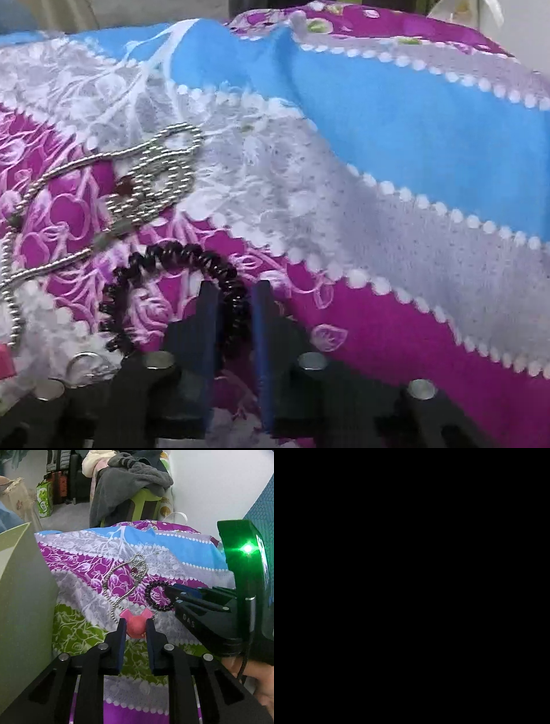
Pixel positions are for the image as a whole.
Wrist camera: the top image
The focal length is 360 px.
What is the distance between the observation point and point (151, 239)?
0.437 ft

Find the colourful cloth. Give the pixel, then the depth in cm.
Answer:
[434, 191], 14.4 cm

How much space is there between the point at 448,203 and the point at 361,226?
4.8cm

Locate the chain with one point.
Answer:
(95, 208)

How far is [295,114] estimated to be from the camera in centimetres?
13.6

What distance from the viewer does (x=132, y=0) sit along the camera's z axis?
94.8 centimetres

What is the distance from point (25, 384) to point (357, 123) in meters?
0.175

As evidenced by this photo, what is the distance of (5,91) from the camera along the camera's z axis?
15.7 centimetres

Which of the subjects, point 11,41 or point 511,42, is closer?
point 11,41

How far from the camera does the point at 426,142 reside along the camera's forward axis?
14.5 centimetres

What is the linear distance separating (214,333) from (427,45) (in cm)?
17.0

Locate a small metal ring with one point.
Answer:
[85,363]

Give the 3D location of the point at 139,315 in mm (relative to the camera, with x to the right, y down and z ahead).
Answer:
(-48, 34, 119)

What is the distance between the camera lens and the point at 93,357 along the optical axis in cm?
10.9

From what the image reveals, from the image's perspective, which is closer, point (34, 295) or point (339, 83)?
point (34, 295)

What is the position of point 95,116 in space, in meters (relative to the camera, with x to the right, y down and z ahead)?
(-0.083, -0.050, 0.145)

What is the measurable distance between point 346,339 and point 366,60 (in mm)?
128

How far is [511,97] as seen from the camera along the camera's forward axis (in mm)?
135

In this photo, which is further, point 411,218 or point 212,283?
point 411,218

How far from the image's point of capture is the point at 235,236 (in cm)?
13.6
